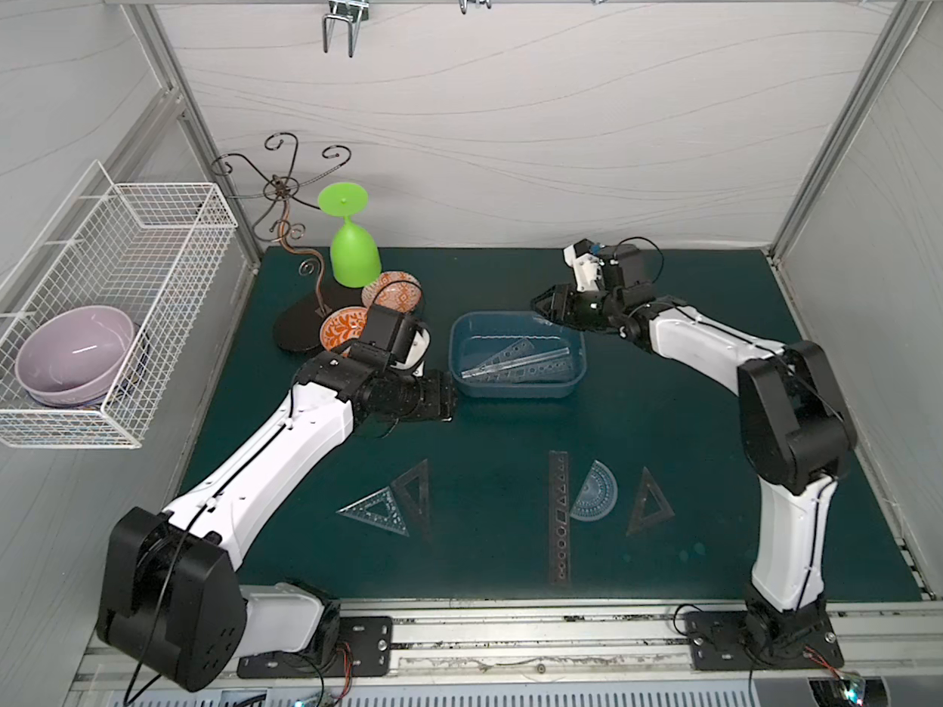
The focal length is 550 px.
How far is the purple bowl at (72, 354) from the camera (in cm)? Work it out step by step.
Physical span ≈ 11.8 cm
Opposite edges: (46, 404), (97, 303)
Span in pixels = √((97 - 46)² + (404 - 303)²) = 113 px
Depth = focal length × physical span / span in pixels = 550 × 11.8 / 113 = 57.4 cm
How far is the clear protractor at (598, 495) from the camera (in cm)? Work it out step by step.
Physical span ≈ 8.9 cm
Opposite edges: (585, 520), (610, 470)
Span in pixels = √((610 - 585)² + (520 - 470)²) = 56 px
Depth = focal length × physical span / span in pixels = 550 × 8.9 / 56 = 87.4 cm
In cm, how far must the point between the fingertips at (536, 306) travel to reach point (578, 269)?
10.8
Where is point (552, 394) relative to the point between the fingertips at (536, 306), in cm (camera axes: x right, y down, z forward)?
3.1, 16.1, 3.5
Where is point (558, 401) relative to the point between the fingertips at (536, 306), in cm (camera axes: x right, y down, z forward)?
4.2, 17.3, 3.1
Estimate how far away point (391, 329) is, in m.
0.646
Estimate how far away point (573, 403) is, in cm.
100.2
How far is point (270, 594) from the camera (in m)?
0.564
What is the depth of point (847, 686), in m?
0.736
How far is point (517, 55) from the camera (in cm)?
93.0
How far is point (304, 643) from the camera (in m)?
0.632
